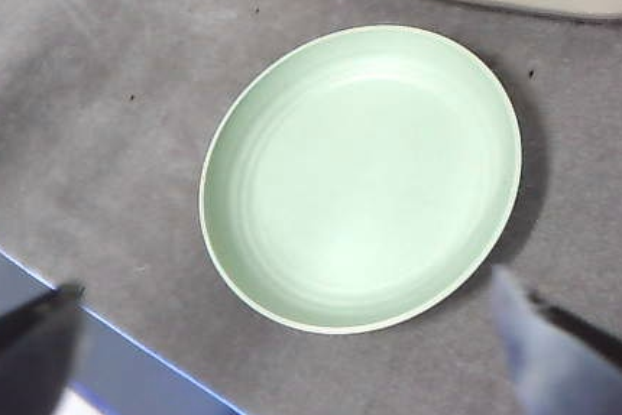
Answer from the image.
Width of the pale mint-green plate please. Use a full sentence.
Side to side, the width of the pale mint-green plate is about 19.8 cm.

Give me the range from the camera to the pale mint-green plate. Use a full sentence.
From the lens, the pale mint-green plate is about 40.7 cm away.

